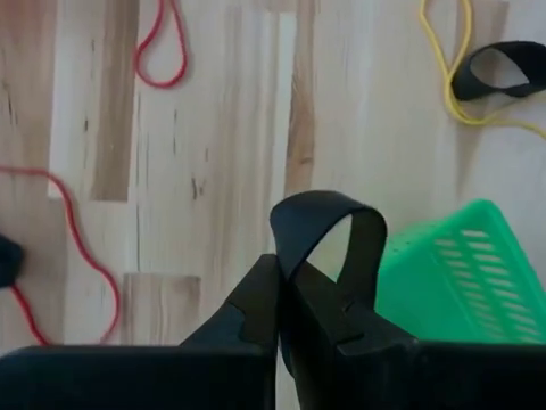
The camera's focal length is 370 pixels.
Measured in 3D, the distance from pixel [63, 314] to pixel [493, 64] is 28.8 cm.
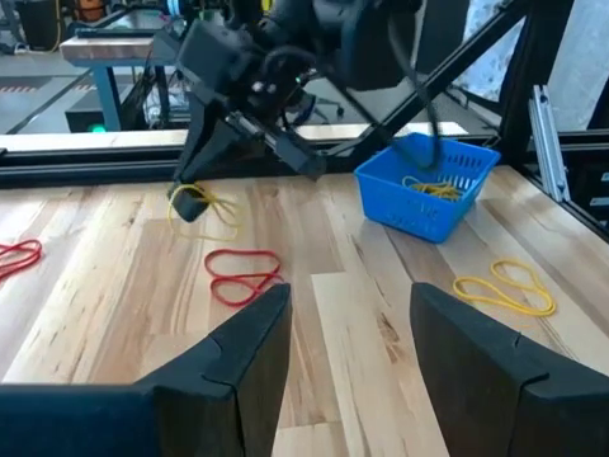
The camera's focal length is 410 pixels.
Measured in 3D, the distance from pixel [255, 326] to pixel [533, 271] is 37.7 cm.
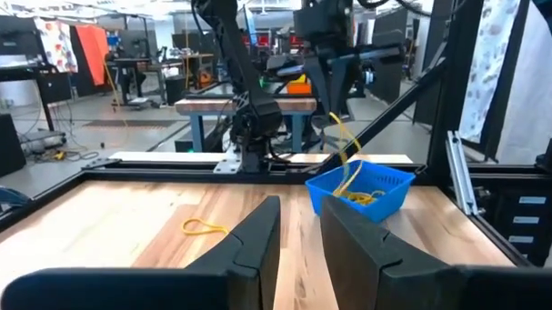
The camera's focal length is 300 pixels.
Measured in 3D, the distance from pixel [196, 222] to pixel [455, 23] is 53.1 cm.
